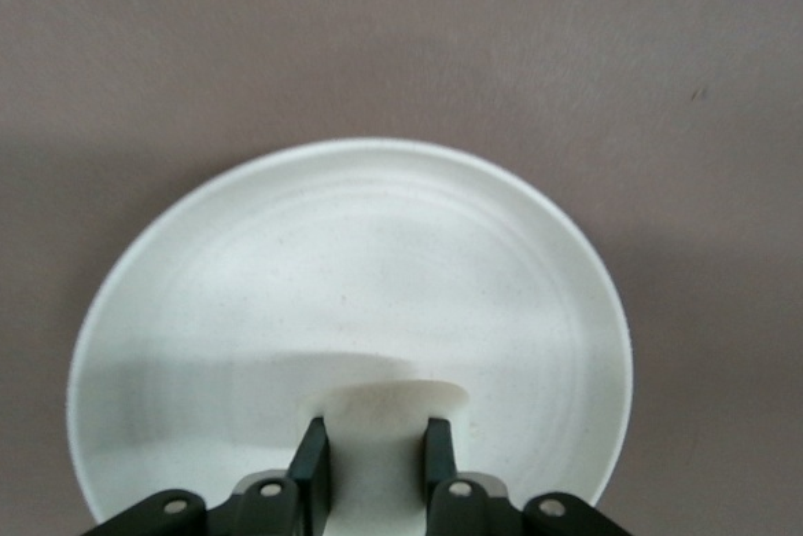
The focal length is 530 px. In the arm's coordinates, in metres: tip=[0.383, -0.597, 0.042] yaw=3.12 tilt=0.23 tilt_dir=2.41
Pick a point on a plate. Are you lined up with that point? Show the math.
Plate: pixel (353, 264)
Going straight down, the gripper lands at: (378, 471)
Error right in the image: about -0.003 m
Error up in the image: about 0.057 m
Image right, in the arm's axes = (cos(yaw), sin(yaw)) = (cos(3.12), sin(3.12)) = (-1.000, 0.022)
Image up, in the arm's axes = (-sin(yaw), cos(yaw)) = (-0.022, -1.000)
Move = error right * image right + error up * image up = -0.003 * (-1.000, 0.022) + 0.057 * (-0.022, -1.000) = (0.002, -0.057) m
Target = tip + move = (0.383, -0.597) + (0.002, -0.057) = (0.385, -0.654) m
Length of the move = sqrt(0.002^2 + (-0.057)^2) = 0.057 m
Lined up (within 0.02 m)? 0.057 >= 0.02, so no
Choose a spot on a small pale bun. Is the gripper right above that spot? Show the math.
Small pale bun: pixel (378, 445)
Going straight down, the gripper lands at: (378, 471)
Error right in the image: about -0.001 m
Error up in the image: about 0.014 m
Image right, in the arm's axes = (cos(yaw), sin(yaw)) = (cos(3.12), sin(3.12)) = (-1.000, 0.022)
Image up, in the arm's axes = (-sin(yaw), cos(yaw)) = (-0.022, -1.000)
Move = error right * image right + error up * image up = -0.001 * (-1.000, 0.022) + 0.014 * (-0.022, -1.000) = (0.001, -0.014) m
Target = tip + move = (0.383, -0.597) + (0.001, -0.014) = (0.384, -0.611) m
Length of the move = sqrt(0.001^2 + (-0.014)^2) = 0.014 m
Lined up (within 0.02 m)? 0.014 < 0.02, so yes
